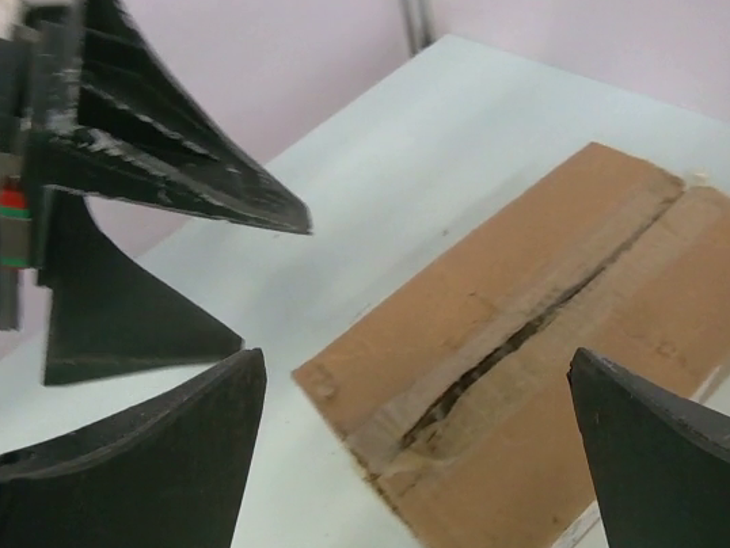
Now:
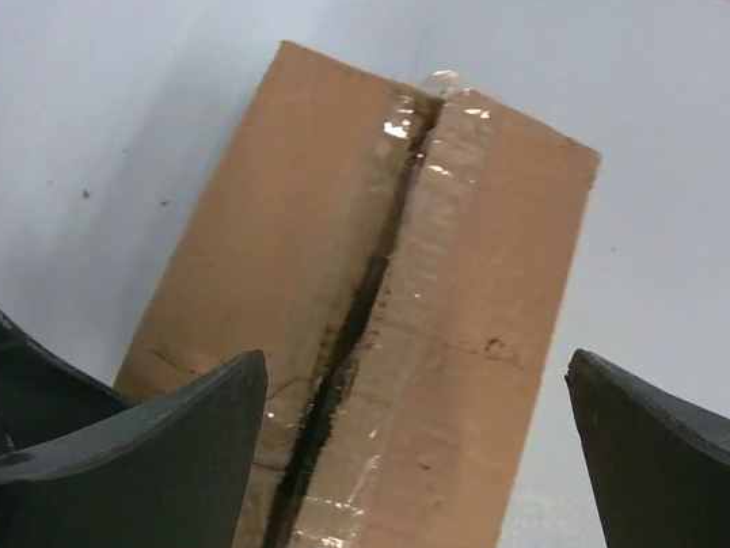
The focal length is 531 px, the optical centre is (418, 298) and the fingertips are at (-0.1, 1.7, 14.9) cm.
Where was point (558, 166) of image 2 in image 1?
out of view
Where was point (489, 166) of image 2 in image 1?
[707, 234]
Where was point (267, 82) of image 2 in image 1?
[573, 158]
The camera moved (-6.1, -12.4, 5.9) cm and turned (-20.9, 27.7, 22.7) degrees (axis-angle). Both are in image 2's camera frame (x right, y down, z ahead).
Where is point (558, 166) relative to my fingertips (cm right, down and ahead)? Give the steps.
In image 1: out of view, so can't triangulate
Depth by eye ≈ 25.0 cm
Right of the camera = (x − centre x) × depth ÷ focal length = (558 − 418) × 25.0 ÷ 531 = 6.6 cm
Down from the camera = (y − centre y) × depth ÷ focal length = (166 − 298) × 25.0 ÷ 531 = -6.2 cm
From the fingertips = (right, down, depth) − fingertips = (6.6, -6.2, 25.0) − (-0.1, 1.7, 14.9) = (6.7, -7.9, 10.1) cm
Would closing now pinch that exact spot? no
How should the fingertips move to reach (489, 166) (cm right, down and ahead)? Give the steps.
In image 1: (707, 234)
Lens distortion: small
Without the rotation = (707, 234) rotated by (20.9, -27.7, -22.7) degrees = (362, -22)
Disparity in y = -22 − 166 = -188 px
Pixels from centre = -22 − 298 = -320 px
Depth = (focal length × move down − pixels from centre × move ahead) ÷ disparity = (531 × (-12.4) − (-320) × 5.9) ÷ (-188) = (-6584.4 − (-1888)) ÷ (-188) = -4696.4 ÷ (-188) = 25.0 cm
Right of the camera = (x − centre x) × depth ÷ focal length = (489 − 418) × 25.0 ÷ 531 = 3.3 cm
Down from the camera = (y − centre y) × depth ÷ focal length = (166 − 298) × 25.0 ÷ 531 = -6.2 cm
From the fingertips = (right, down, depth) − fingertips = (3.3, -6.2, 25.0) − (-0.1, 1.7, 14.9) = (3.4, -7.9, 10.1) cm
Would closing now pinch that exact spot? no
